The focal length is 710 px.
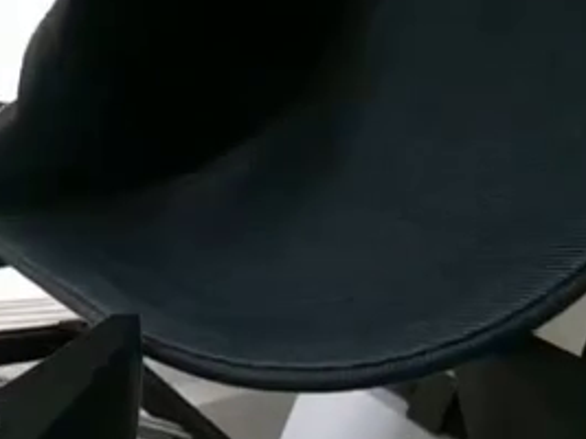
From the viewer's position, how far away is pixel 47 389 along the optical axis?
0.07 m

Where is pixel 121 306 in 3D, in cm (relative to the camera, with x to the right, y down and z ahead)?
(-3.0, 1.5, 12.3)

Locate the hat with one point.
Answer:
[472,110]

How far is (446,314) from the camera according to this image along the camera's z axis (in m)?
0.10

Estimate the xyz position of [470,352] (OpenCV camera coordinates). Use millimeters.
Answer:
(23, 18, 96)

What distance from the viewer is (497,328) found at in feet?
0.32

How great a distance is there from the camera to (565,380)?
0.270 ft

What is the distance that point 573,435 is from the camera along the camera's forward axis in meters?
0.08

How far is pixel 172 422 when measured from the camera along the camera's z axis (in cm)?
84.5

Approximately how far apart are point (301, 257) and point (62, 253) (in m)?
0.05

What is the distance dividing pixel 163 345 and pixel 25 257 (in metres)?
0.04

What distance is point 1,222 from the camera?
148 mm

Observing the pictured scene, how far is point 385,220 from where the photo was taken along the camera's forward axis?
0.414 ft

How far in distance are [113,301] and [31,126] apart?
0.05m
